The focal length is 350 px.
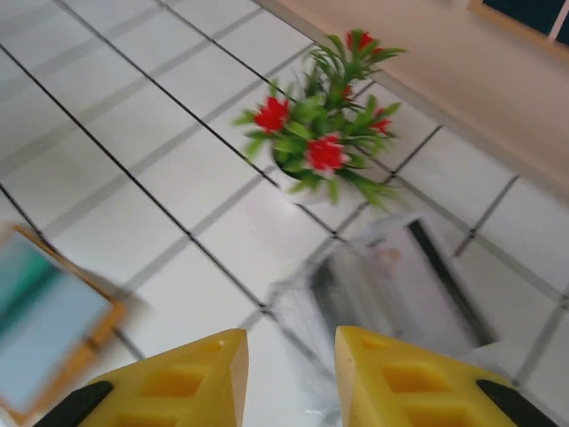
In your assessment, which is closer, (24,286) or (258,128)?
(24,286)

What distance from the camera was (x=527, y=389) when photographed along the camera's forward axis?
0.954ft

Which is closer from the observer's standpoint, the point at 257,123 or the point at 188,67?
the point at 257,123

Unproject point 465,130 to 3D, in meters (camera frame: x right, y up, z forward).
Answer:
(0.214, 0.103, 0.412)

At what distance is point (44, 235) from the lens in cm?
33.5

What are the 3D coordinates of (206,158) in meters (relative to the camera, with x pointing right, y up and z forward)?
(-0.084, 0.063, 0.380)

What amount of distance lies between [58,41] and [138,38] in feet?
0.335

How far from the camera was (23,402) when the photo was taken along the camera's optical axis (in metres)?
0.255

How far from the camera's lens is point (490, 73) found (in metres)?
0.365

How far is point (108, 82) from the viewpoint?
424 millimetres

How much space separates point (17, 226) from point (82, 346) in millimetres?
154

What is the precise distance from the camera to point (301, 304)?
1.031 feet

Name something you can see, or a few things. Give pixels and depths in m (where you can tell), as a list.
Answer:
- clear tray (391, 277)
- flower plant (320, 133): 0.261 m

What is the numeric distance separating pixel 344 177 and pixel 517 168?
0.237 meters

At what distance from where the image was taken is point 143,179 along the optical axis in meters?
0.366

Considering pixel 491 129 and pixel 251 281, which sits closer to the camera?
pixel 251 281

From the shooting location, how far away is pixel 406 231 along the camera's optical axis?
0.783 feet

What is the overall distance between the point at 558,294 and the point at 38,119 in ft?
1.882
